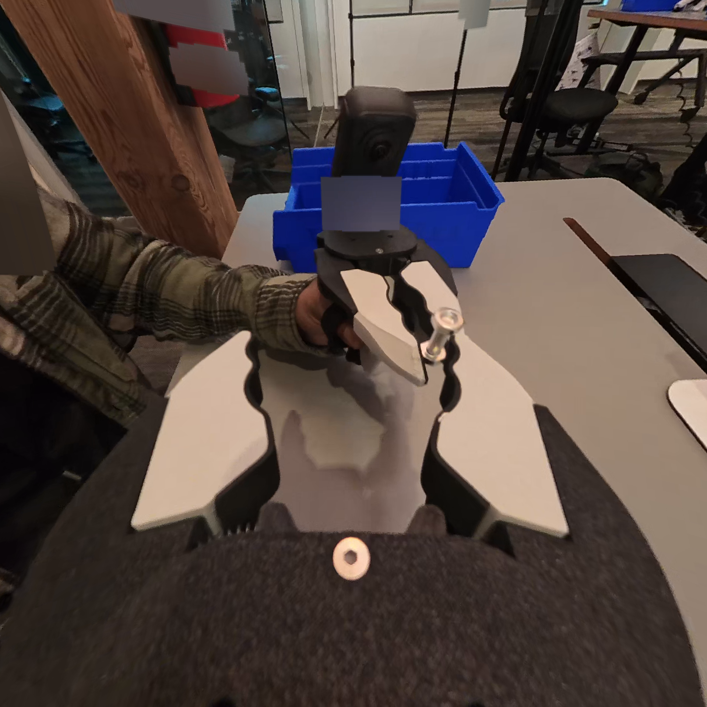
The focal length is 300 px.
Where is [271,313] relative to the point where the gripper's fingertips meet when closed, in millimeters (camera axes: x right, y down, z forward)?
(-78, -29, 138)

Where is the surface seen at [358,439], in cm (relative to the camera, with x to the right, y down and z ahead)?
(0.5, 8.2, 28.3)

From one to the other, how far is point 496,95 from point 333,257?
5395 mm

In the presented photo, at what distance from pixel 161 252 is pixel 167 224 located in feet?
1.412

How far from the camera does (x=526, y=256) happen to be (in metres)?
0.457

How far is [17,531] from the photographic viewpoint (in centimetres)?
21.5

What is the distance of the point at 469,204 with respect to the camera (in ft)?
1.167

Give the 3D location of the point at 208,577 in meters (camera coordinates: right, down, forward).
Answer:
(-0.023, 0.035, 0.046)

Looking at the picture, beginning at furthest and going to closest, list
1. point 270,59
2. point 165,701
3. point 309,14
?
point 309,14, point 270,59, point 165,701

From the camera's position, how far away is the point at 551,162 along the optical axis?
216.9 cm

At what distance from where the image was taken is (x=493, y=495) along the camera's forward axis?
6.3 cm

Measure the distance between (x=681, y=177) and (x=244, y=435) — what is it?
9.528ft

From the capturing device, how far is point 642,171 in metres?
1.925

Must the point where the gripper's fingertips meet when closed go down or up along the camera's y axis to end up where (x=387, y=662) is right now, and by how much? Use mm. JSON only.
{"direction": "down", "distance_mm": 50}

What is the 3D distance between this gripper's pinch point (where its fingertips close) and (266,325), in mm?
171

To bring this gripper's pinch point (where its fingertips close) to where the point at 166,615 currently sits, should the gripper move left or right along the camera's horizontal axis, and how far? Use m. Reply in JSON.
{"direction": "left", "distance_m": 0.027}

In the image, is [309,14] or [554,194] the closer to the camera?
[554,194]

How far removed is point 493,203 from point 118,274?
44.8 cm

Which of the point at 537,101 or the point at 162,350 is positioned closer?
the point at 537,101

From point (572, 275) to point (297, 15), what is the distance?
464.4 centimetres

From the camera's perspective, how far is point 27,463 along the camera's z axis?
22.7 centimetres

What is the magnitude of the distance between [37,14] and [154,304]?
0.506m

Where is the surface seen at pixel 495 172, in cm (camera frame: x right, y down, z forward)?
(84.6, -107.8, 176.3)

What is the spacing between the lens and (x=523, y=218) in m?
0.524

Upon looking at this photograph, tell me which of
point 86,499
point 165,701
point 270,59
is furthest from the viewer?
point 270,59

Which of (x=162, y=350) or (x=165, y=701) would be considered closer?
(x=165, y=701)

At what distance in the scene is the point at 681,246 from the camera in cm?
45.7
